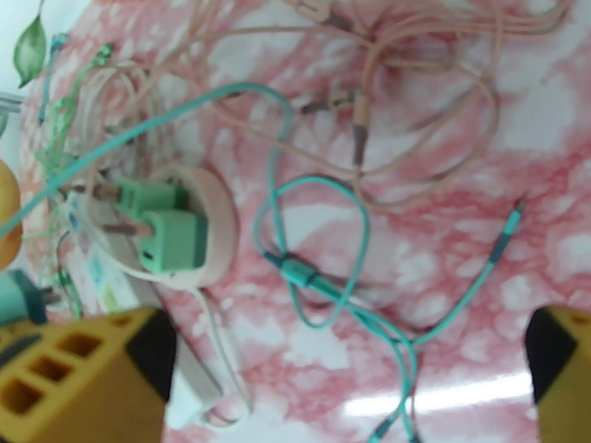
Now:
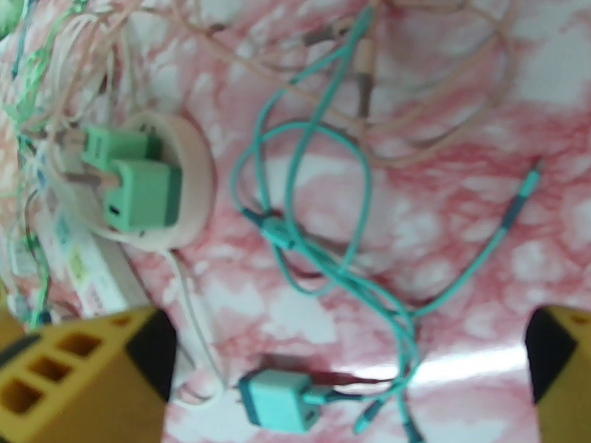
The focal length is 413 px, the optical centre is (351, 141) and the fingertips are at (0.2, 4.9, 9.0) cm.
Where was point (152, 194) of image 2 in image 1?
[181, 239]
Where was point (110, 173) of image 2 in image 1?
[142, 224]
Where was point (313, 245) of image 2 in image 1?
[325, 283]
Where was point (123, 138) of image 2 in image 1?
[152, 190]
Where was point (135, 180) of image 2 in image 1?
[165, 228]
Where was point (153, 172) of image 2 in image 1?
[181, 220]
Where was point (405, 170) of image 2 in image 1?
[404, 215]
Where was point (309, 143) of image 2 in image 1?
[319, 194]
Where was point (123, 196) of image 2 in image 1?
[155, 243]
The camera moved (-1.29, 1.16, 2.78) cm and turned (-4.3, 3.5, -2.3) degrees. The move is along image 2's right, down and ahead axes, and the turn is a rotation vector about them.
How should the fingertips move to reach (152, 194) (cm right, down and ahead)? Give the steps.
In image 1: (181, 239)
Lens distortion: small
Without the rotation = (181, 239) rotated by (4.3, -3.5, 2.3) degrees = (150, 202)
Shift in y = 202 - 194 = 8 px, too small to triangulate
Depth ≈ 22.0 cm
Right of the camera ≈ -11.7 cm
Down from the camera ≈ 3.1 cm
From the fingertips = (right, down, depth) - fingertips = (-11.7, 3.1, 22.0) - (0.2, 4.9, 9.0) = (-11.9, -1.8, 13.0) cm
Between the fingers? no
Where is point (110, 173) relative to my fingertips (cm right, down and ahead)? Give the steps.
In image 1: (142, 224)
Lens distortion: too large to triangulate
Depth ≈ 20.2 cm
Right of the camera ≈ -13.7 cm
Down from the camera ≈ 1.9 cm
From the fingertips = (right, down, depth) - fingertips = (-13.7, 1.9, 20.2) - (0.2, 4.9, 9.0) = (-13.9, -3.0, 11.2) cm
Between the fingers? no
